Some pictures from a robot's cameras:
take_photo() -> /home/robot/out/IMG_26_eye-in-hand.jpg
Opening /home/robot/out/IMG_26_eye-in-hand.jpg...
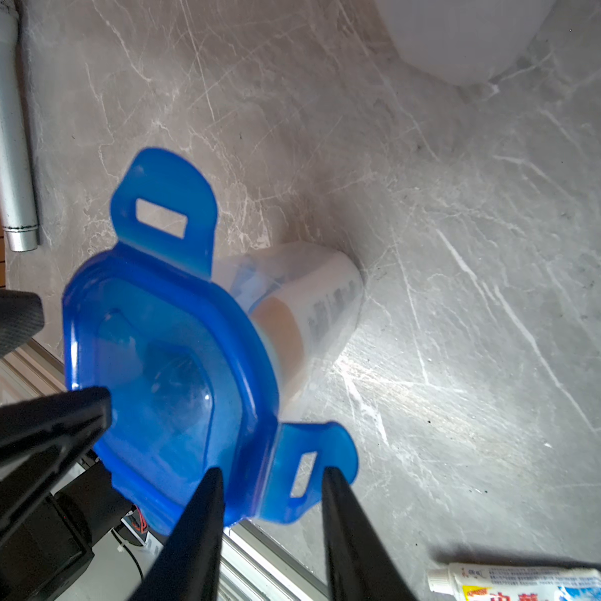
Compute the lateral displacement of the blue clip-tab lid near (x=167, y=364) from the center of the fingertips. That's 3.0 centimeters left.
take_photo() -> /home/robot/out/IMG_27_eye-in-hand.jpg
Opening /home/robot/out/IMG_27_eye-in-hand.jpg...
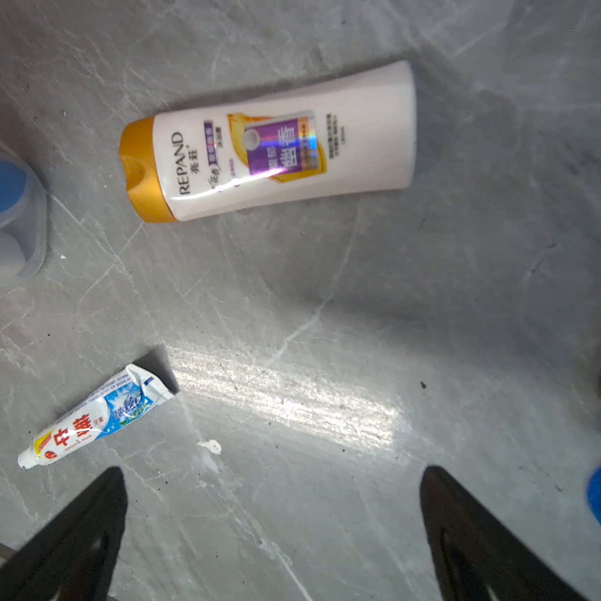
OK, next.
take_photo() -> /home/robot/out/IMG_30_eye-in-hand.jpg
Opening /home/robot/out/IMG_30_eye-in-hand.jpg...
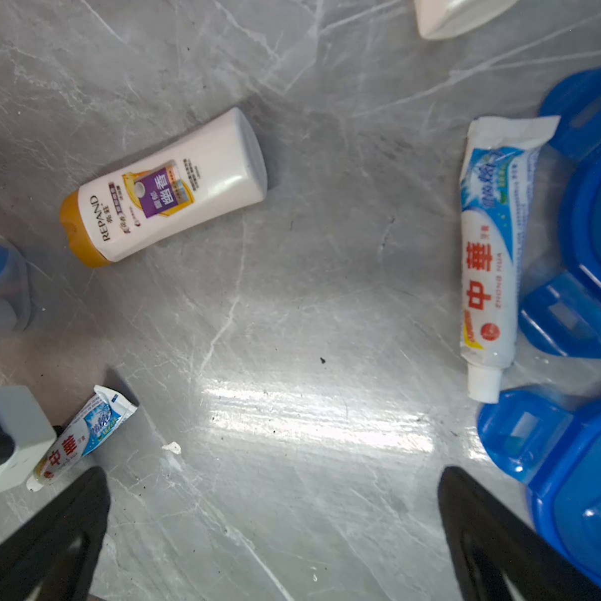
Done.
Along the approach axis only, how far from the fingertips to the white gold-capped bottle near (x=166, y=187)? Looks like 10.0 centimeters.
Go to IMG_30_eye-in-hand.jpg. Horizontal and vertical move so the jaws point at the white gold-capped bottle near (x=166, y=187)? Slide 5.2 centimeters left and 5.8 centimeters up.
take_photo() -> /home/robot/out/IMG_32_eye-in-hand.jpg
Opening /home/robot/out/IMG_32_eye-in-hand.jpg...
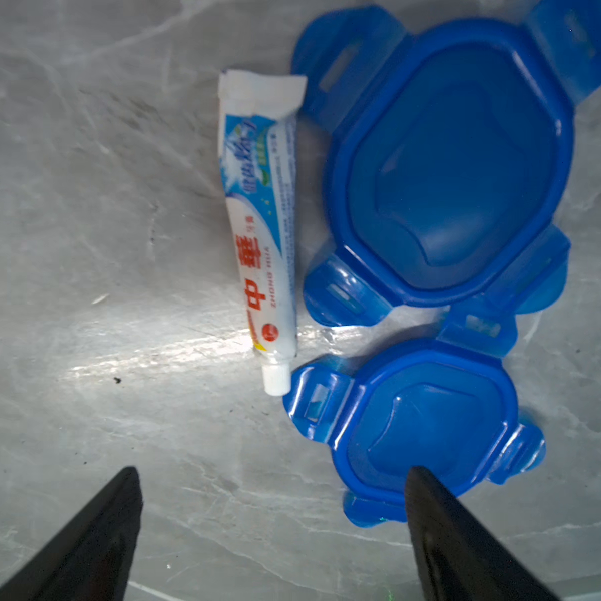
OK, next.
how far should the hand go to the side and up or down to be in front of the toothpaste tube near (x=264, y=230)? Correction is 0.4 centimeters left and 5.6 centimeters up.
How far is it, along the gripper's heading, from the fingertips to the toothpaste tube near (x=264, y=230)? Still 4.5 centimeters.
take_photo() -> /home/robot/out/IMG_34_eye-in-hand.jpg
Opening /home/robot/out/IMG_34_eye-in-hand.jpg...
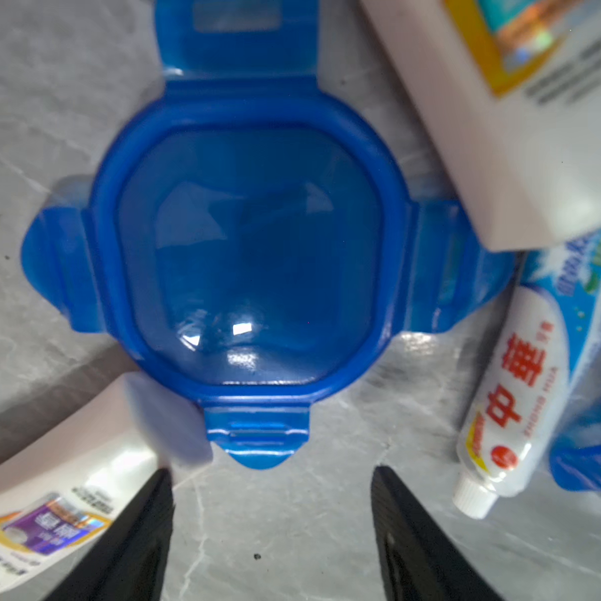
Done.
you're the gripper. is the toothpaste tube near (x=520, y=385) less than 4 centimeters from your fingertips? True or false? False
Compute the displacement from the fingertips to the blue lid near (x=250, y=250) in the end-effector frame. I'd say 0.7 centimeters left, 5.6 centimeters up and 2.6 centimeters forward.
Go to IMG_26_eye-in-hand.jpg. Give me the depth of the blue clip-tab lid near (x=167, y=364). About 9.5 centimeters.
